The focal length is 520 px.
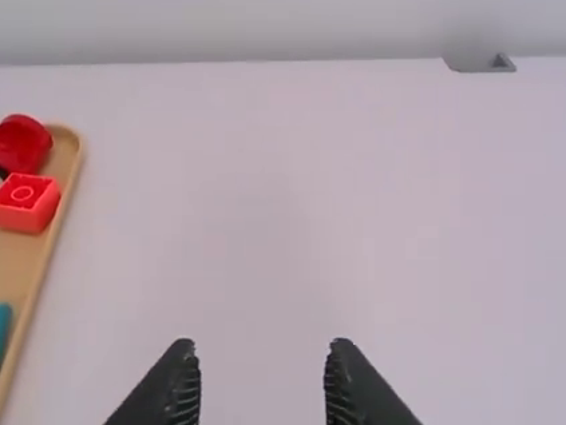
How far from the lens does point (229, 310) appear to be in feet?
0.96

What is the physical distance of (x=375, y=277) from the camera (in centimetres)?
31.5

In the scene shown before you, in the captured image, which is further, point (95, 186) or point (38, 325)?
point (95, 186)

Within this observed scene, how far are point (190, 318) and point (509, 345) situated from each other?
17.1 centimetres

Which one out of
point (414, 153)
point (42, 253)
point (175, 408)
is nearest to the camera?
point (175, 408)

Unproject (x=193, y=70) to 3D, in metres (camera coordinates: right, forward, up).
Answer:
(-0.086, 0.488, 0.136)

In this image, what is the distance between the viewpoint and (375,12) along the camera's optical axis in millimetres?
509

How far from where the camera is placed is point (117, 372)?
0.865 ft

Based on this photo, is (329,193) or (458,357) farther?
(329,193)

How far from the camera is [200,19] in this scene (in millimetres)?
498

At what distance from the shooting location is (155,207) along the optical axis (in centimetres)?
35.0

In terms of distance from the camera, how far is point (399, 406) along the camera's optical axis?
7.1 cm

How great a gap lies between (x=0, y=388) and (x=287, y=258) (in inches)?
6.53

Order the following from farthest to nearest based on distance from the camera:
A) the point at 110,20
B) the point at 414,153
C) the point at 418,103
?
the point at 110,20, the point at 418,103, the point at 414,153

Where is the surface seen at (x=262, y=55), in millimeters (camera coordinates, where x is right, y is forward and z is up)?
(-21, 529, 162)

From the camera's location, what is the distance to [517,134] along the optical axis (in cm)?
42.9

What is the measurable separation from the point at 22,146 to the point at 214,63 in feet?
0.69

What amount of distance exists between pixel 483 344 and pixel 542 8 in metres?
0.39

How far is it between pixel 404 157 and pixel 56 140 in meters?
0.27

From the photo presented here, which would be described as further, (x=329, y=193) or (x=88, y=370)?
(x=329, y=193)

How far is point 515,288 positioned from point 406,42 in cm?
31.1

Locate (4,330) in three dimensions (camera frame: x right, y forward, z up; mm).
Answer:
(-142, 262, -60)

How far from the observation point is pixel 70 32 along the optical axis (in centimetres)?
49.3
